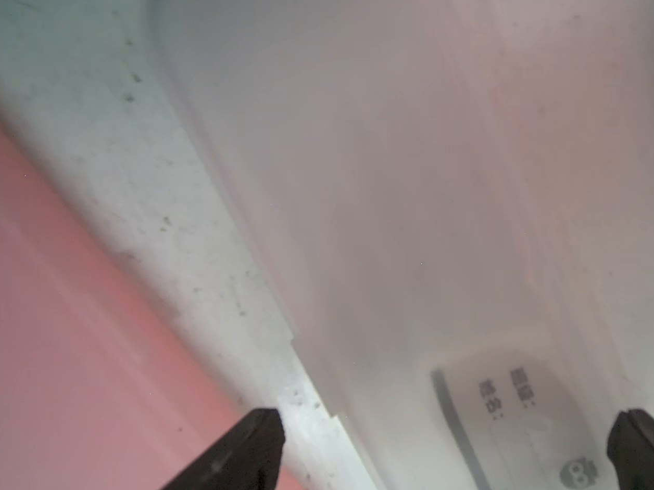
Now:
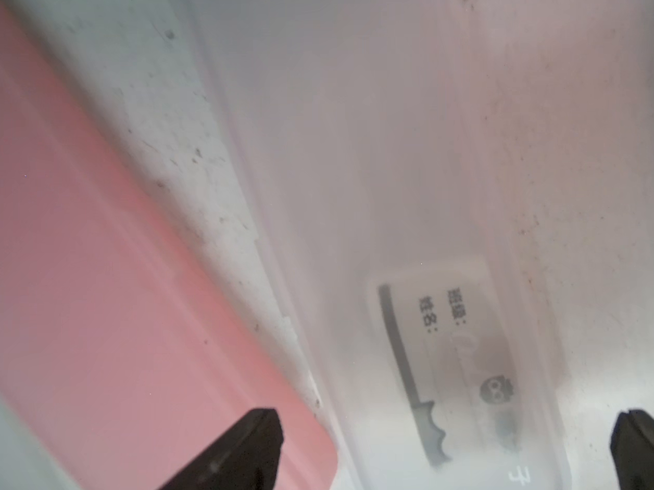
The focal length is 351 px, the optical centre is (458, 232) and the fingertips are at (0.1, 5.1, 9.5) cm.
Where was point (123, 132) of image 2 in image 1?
[87, 203]
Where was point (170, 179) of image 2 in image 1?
[139, 249]
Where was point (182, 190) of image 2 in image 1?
[152, 260]
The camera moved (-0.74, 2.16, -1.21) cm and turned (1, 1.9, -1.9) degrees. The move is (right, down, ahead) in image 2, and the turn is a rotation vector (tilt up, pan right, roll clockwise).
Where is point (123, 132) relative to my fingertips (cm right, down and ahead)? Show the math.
Match in image 1: (87, 203)
Lens distortion: small
Without the rotation = (87, 203) rotated by (-1, -1.9, 1.9) degrees = (63, 195)
Parallax in y = 195 - 132 = 63 px
Pixels from centre = 195 - 232 = -37 px
Depth = (focal length * move down - pixels from centre * move ahead) / parallax = (351 * 2.16 - (-37) * (-1.21)) / 63 = (758.16 - 44.77) / 63 = 713.39 / 63 = 11.3 cm
Right of the camera ≈ -10.8 cm
Down from the camera ≈ -3.0 cm
From the fingertips = (right, down, depth) - fingertips = (-10.8, -3.0, 11.3) - (0.1, 5.1, 9.5) = (-10.9, -8.1, 1.8) cm
Between the fingers? no
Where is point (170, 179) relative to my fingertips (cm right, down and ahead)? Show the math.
Match in image 1: (139, 249)
Lens distortion: small
Without the rotation = (139, 249) rotated by (-1, -1.9, 1.9) degrees = (116, 245)
Parallax in y = 245 - 179 = 66 px
Pixels from centre = 245 - 232 = 13 px
Depth = (focal length * move down - pixels from centre * move ahead) / parallax = (351 * 2.16 - 13 * (-1.21)) / 66 = (758.16 - (-15.73)) / 66 = 773.89 / 66 = 11.7 cm
Right of the camera = (x - centre x) * depth / focal length = (170 - 458) * 11.7 / 351 = -9.6 cm
Down from the camera = (y - centre y) * depth / focal length = (179 - 232) * 11.7 / 351 = -1.8 cm
From the fingertips = (right, down, depth) - fingertips = (-9.6, -1.8, 11.7) - (0.1, 5.1, 9.5) = (-9.7, -6.9, 2.2) cm
Between the fingers? no
